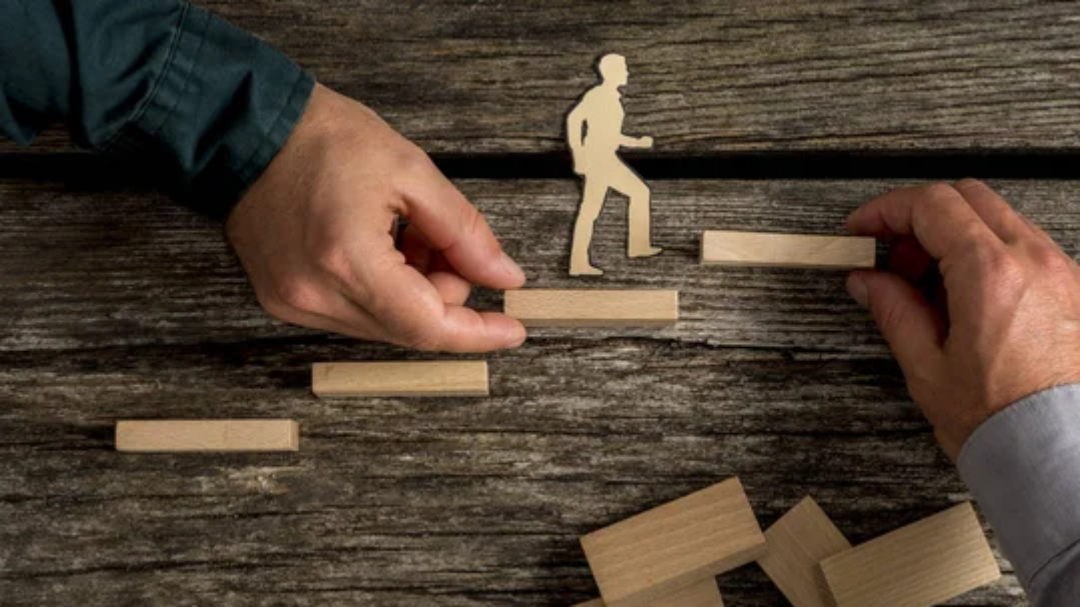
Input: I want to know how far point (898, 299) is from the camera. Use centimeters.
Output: Approximately 61.4 cm.
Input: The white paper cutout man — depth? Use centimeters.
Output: The depth is 64.9 cm.
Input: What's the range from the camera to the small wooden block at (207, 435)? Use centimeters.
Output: I'd estimate 62.2 cm.
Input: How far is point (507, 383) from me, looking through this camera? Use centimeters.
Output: The camera is 63.4 cm from point (507, 383).
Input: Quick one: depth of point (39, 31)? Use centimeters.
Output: Estimated at 56.5 cm.
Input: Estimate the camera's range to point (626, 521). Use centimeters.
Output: I'd estimate 61.4 cm.
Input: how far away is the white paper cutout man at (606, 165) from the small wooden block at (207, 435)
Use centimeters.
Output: They're about 20.1 cm apart.
